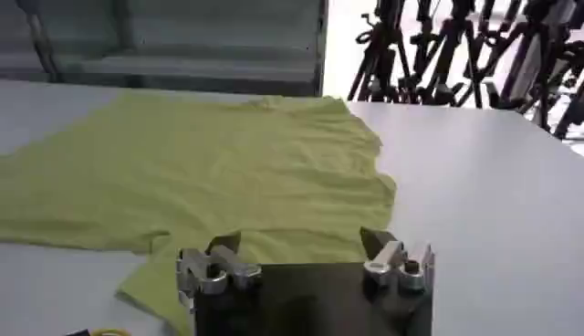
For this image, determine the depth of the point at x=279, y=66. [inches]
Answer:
The camera sees the point at x=279, y=66 at a depth of 45.5 inches.
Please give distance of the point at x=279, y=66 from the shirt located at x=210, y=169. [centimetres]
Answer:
The distance separating the point at x=279, y=66 and the shirt located at x=210, y=169 is roughly 86.0 centimetres.
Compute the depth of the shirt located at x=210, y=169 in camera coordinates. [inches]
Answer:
The shirt located at x=210, y=169 appears at a camera distance of 15.7 inches.
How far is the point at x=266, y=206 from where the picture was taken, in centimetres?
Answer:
The camera sees the point at x=266, y=206 at a depth of 33.5 centimetres.
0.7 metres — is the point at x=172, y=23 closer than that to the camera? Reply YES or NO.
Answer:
NO
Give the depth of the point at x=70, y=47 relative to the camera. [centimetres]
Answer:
The point at x=70, y=47 has a depth from the camera of 113.0 centimetres.
